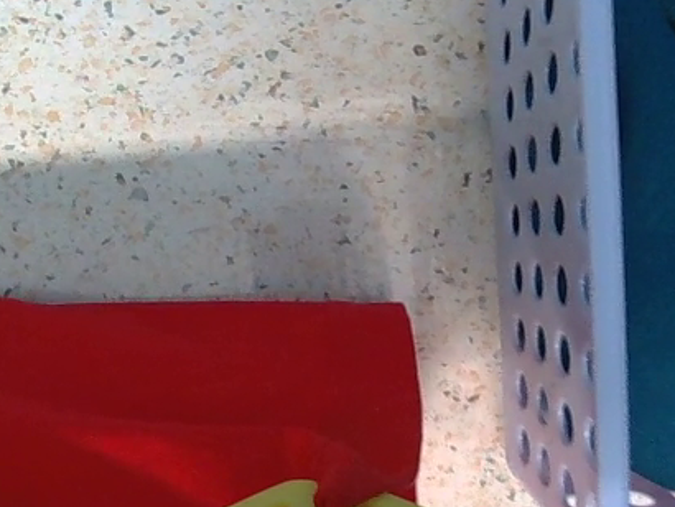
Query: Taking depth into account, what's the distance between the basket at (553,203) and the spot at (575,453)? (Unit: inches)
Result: 2.0
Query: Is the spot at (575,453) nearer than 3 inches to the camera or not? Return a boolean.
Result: false
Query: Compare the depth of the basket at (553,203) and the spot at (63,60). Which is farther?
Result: spot at (63,60)
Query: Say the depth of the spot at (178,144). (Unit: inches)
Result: 7.2
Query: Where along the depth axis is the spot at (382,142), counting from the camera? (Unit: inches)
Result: 7.4
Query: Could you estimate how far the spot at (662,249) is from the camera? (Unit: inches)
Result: 4.8
